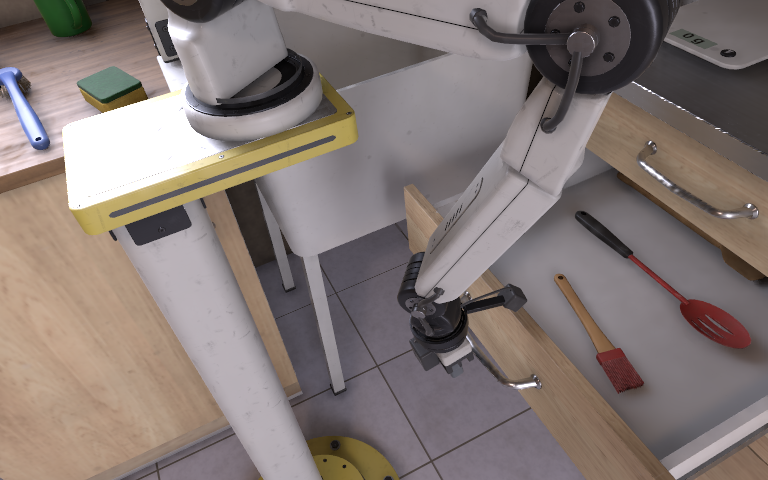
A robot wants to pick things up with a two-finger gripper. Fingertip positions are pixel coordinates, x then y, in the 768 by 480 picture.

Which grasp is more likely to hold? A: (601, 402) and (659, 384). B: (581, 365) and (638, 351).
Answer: B

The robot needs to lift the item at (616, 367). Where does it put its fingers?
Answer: [[577, 332], [602, 325]]

